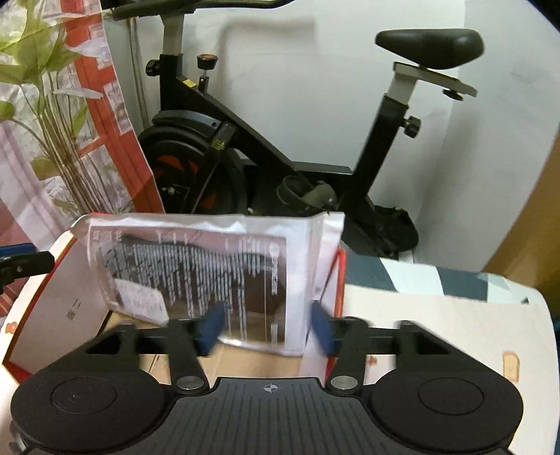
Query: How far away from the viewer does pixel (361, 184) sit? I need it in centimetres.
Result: 66.9 centimetres
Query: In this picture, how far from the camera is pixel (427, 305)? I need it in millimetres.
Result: 305 millimetres
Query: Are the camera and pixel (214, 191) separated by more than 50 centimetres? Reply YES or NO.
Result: YES
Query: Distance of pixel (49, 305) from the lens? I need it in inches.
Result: 8.5 inches
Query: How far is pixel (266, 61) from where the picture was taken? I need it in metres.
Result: 0.729 metres
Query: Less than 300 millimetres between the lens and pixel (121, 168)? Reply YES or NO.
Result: NO
